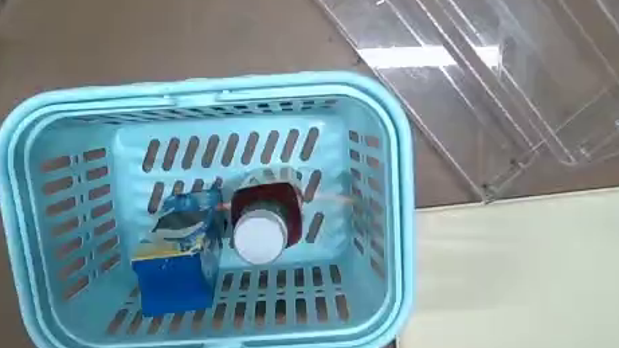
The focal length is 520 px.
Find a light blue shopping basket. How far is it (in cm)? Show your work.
Position in the image: (200, 100)
Endpoints: (6, 237), (413, 210)
Size in the image = sqrt((413 - 6)^2 + (237 - 210)^2) = 408 px
Real size ≈ 32.0 cm
Distance from the camera = focal length * real size / size in the image = 520 * 32.0 / 408 = 40.8 cm
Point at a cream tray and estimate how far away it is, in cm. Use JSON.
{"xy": [561, 286], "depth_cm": 60.5}
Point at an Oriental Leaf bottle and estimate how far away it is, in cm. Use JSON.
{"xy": [261, 226], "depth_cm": 38.1}
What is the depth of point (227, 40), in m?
0.549
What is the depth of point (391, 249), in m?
0.423
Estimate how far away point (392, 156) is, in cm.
39.9
